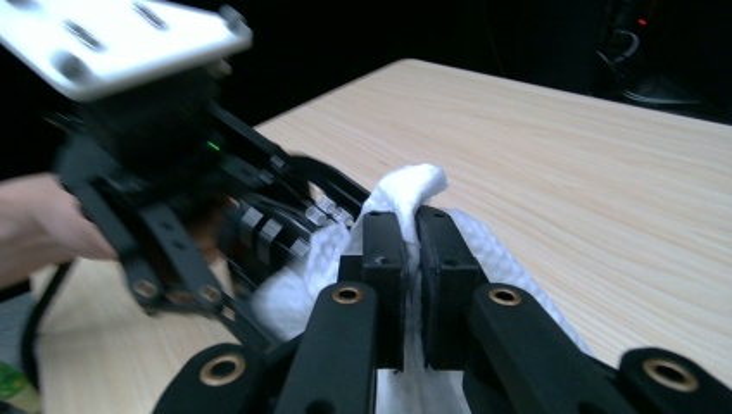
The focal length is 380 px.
the white wipe seen at 406,185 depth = 11.4 cm
camera distance difference the spot at 100,156 vs the spot at 439,375 = 6.2 cm
depth at the spot at 643,75 = 159.8 cm
closest to lens, the spot at 477,62 or the spot at 159,264 = the spot at 159,264
the spot at 171,256 depth estimate = 14.1 cm
the spot at 61,180 camera range = 14.6 cm
direct distance the white wipe seen at 406,185–the spot at 439,375 = 5.4 cm
